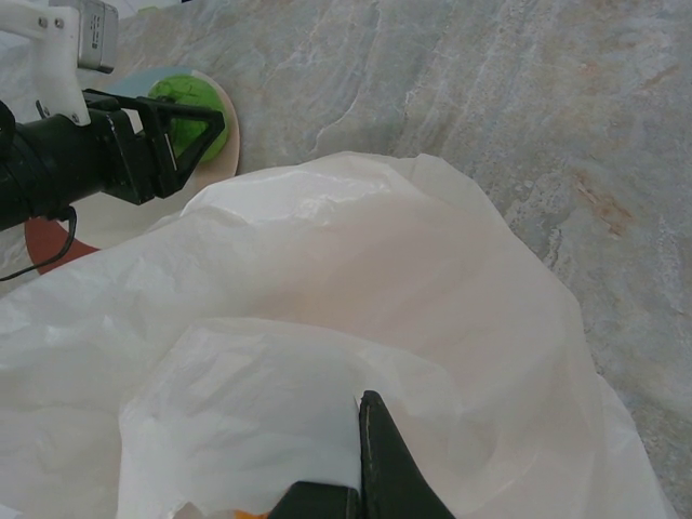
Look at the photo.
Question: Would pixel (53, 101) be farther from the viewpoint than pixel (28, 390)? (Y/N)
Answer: Y

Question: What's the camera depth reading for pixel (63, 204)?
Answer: 277 mm

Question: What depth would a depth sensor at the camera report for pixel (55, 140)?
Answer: 266 mm

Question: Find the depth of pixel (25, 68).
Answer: 543 mm

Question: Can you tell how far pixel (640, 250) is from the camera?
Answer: 269 mm

